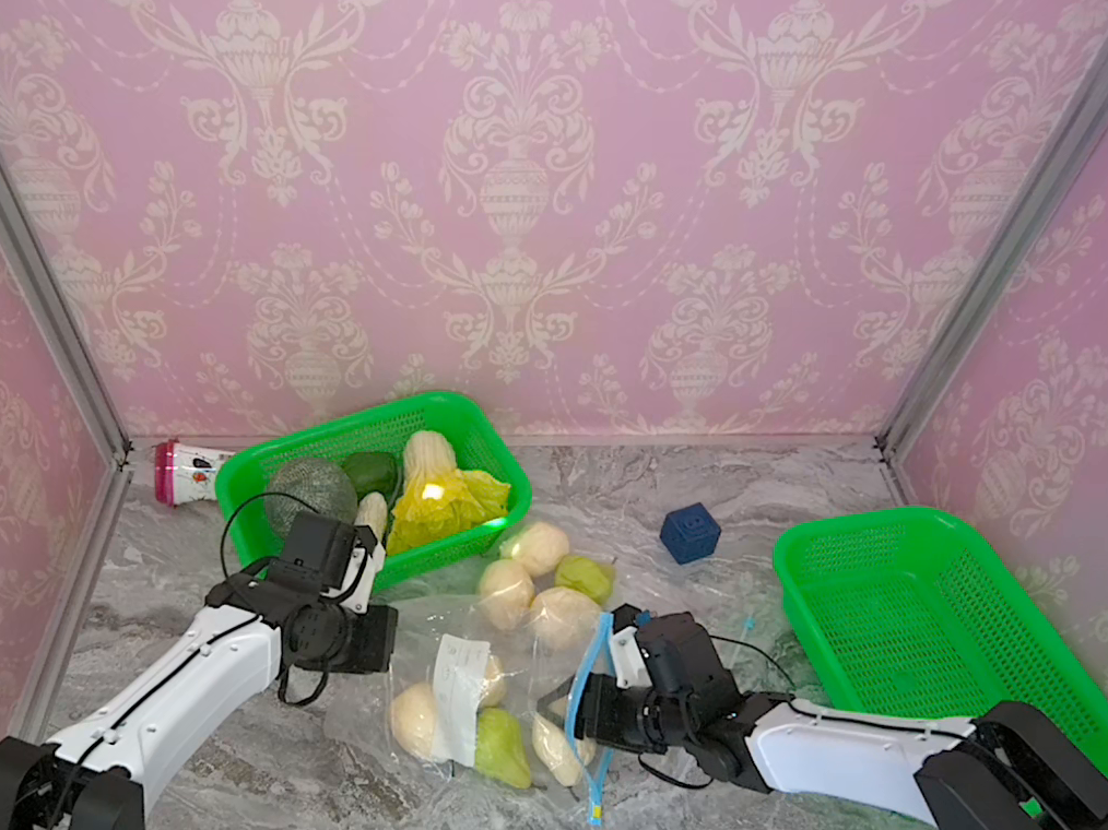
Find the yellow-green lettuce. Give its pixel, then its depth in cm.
(432, 508), 101.5 cm
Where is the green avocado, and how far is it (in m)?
(368, 471), 1.116 m
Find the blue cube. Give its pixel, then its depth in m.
(691, 533), 1.057 m
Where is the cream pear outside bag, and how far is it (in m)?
(540, 546), 1.033 m
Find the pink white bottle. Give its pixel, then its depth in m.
(183, 473), 1.094 m
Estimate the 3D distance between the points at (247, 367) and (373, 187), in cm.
33.5
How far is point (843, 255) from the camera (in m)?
1.014
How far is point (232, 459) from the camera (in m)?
1.081
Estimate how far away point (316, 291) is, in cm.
105.4
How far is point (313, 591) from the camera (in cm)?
68.9
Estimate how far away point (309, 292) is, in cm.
105.7
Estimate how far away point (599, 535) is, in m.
1.114
